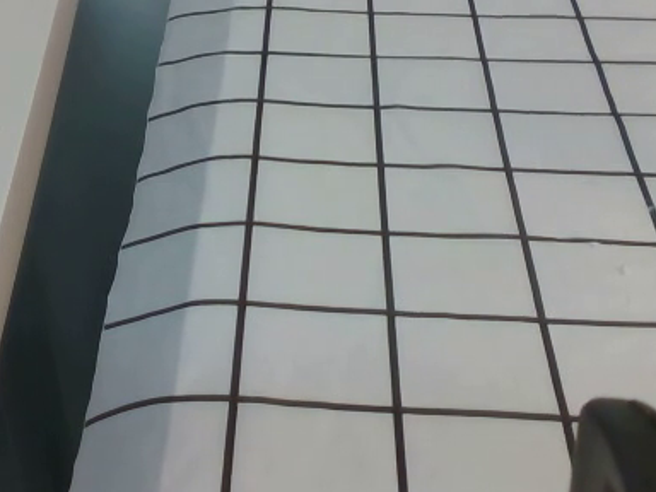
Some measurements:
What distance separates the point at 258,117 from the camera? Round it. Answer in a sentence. The distance from the camera to the point at 258,117 is 47 cm.
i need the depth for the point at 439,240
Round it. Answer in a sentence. The camera sees the point at 439,240 at a depth of 42 cm.
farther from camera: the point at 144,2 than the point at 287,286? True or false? True.
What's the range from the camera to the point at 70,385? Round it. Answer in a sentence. The distance between the camera and the point at 70,385 comes out to 83 cm.
